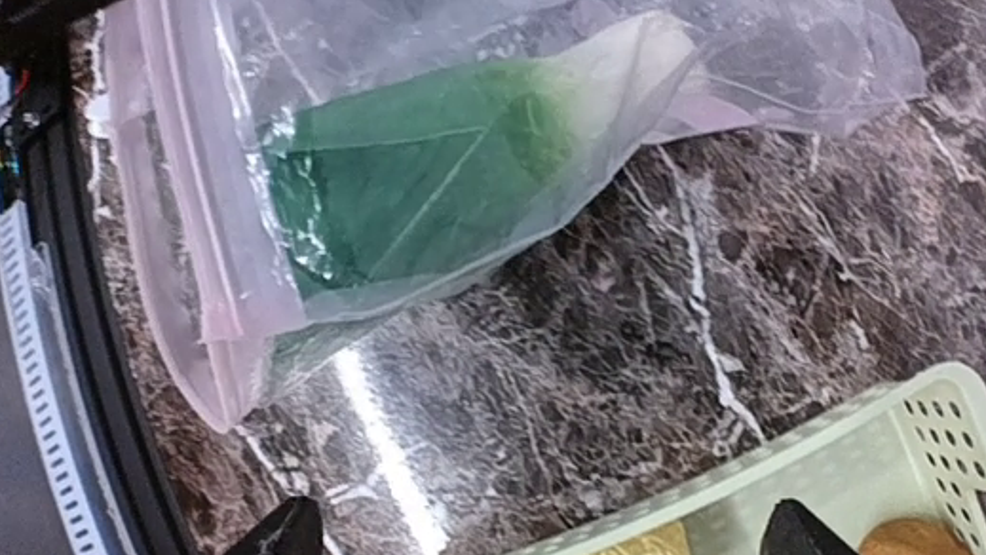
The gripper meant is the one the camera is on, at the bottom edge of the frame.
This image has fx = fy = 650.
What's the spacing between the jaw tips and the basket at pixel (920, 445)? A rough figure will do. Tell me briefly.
Measured from the fingertips, the basket is 26 cm away.
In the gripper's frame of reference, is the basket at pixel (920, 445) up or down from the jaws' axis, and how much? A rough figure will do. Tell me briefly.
Go 13 cm down.
